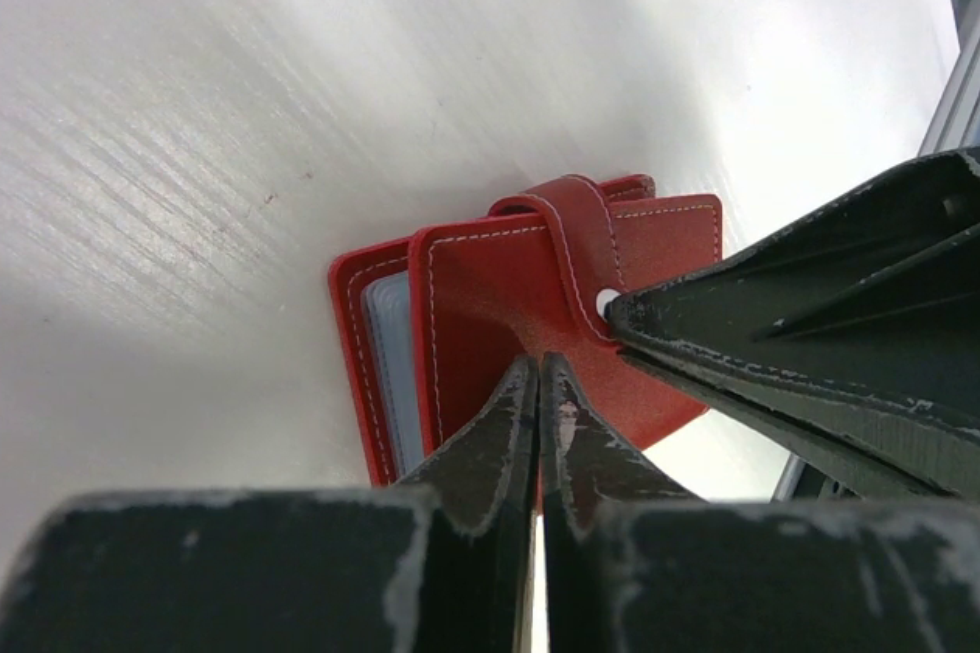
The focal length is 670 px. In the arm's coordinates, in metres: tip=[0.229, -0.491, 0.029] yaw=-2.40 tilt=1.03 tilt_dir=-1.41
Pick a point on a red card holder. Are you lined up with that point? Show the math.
Red card holder: pixel (510, 271)
Going straight down, the gripper lands at: (537, 365)
Gap right in the picture: about -0.009 m
Gap up in the picture: about 0.022 m
Picture right, in the arm's axes = (cos(yaw), sin(yaw)) = (cos(-2.40), sin(-2.40)) = (-0.737, -0.675)
Picture up, in the arm's axes = (-sin(yaw), cos(yaw)) = (0.675, -0.737)
Move = gap right * picture right + gap up * picture up = -0.009 * (-0.737, -0.675) + 0.022 * (0.675, -0.737) = (0.021, -0.010) m
Goal = tip + move = (0.229, -0.491) + (0.021, -0.010) = (0.250, -0.501) m
Distance to move = sqrt(0.021^2 + (-0.010)^2) = 0.023 m
Lined up (within 0.02 m)? 0.023 >= 0.02, so no
